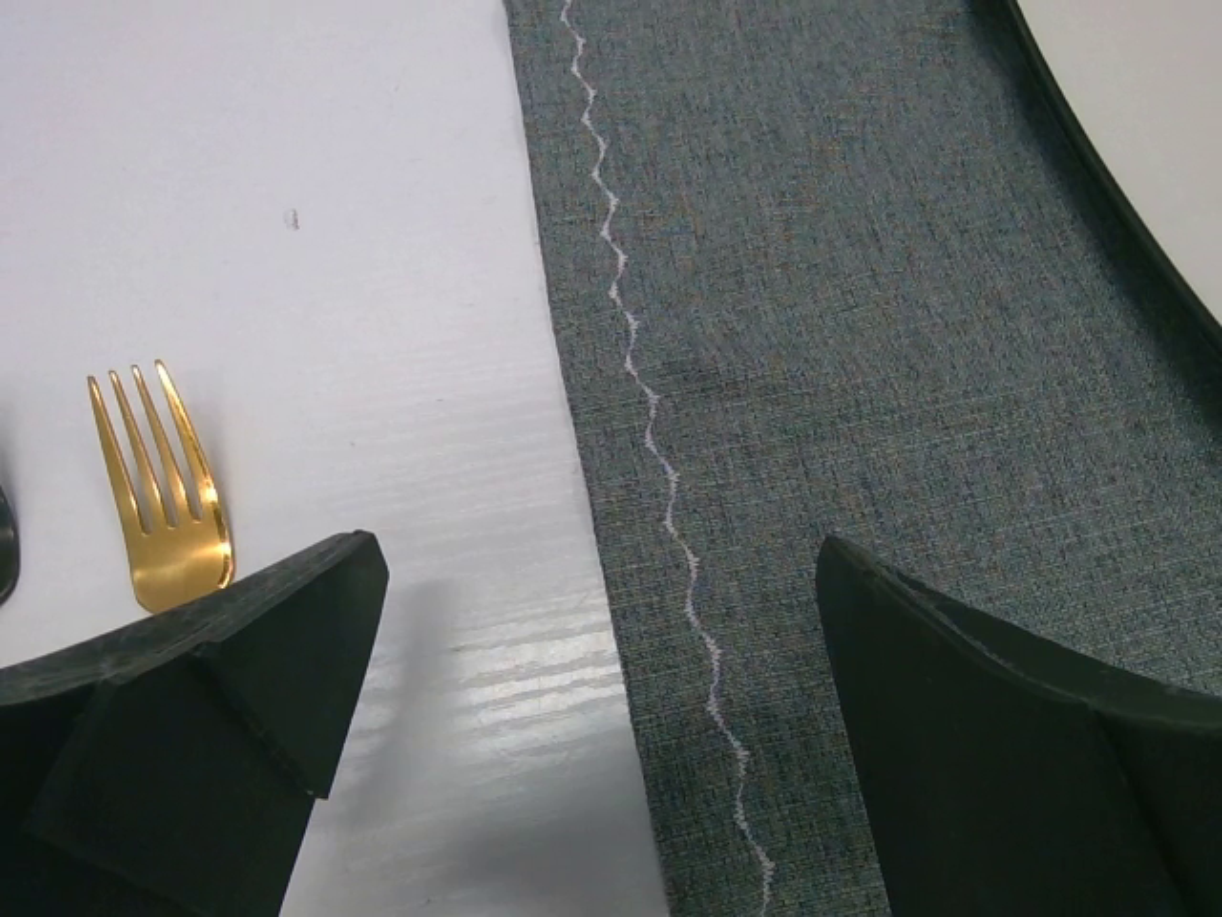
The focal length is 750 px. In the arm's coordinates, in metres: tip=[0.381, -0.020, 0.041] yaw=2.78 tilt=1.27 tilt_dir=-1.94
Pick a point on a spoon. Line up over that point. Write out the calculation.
Spoon: pixel (10, 558)
Going straight down, the gripper lands at: (598, 581)
Gap right in the image ≈ -0.139 m
Gap up in the image ≈ 0.004 m
Image right, in the arm's axes = (cos(yaw), sin(yaw)) = (cos(2.78), sin(2.78)) = (-0.935, 0.354)
Image up, in the arm's axes = (-sin(yaw), cos(yaw)) = (-0.354, -0.935)
Move = gap right · image right + gap up · image up = -0.139 · (-0.935, 0.354) + 0.004 · (-0.354, -0.935) = (0.129, -0.053) m
Target = tip + move = (0.381, -0.020) + (0.129, -0.053) = (0.510, -0.073) m
Length of the move = √(0.129² + (-0.053)²) = 0.139 m
Already lined up (within 0.02 m)? 0.139 ≥ 0.02, so no
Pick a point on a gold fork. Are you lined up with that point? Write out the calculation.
Gold fork: pixel (180, 549)
Going straight down, the gripper lands at: (598, 581)
Gap right in the image ≈ -0.098 m
Gap up in the image ≈ 0.006 m
Image right, in the arm's axes = (cos(yaw), sin(yaw)) = (cos(2.78), sin(2.78)) = (-0.935, 0.354)
Image up, in the arm's axes = (-sin(yaw), cos(yaw)) = (-0.354, -0.935)
Move = gap right · image right + gap up · image up = -0.098 · (-0.935, 0.354) + 0.006 · (-0.354, -0.935) = (0.090, -0.040) m
Target = tip + move = (0.381, -0.020) + (0.090, -0.040) = (0.471, -0.060) m
Length of the move = √(0.090² + (-0.040)²) = 0.098 m
Lined up (within 0.02 m)? 0.098 ≥ 0.02, so no
